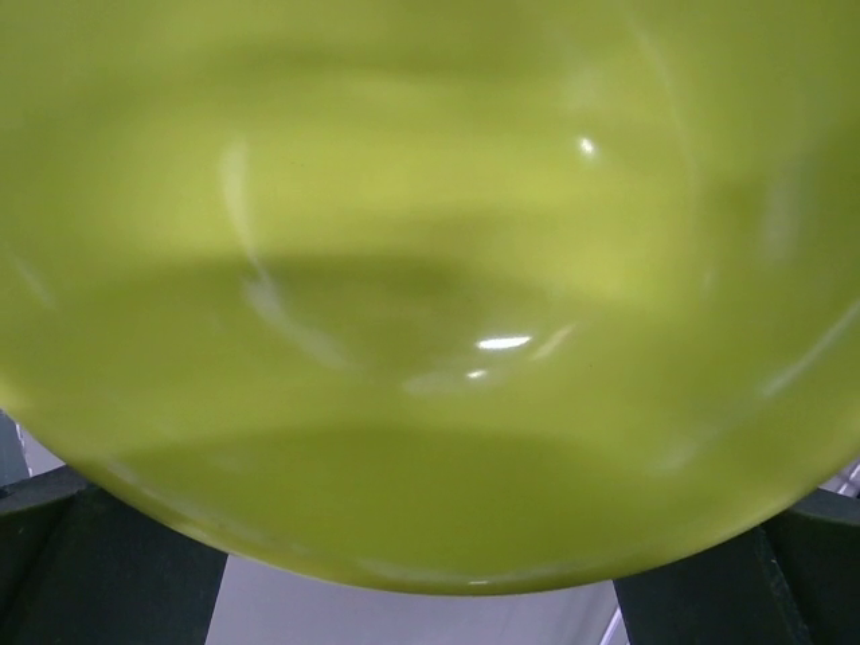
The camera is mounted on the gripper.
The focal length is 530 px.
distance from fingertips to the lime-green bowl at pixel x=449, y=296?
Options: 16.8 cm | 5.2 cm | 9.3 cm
5.2 cm
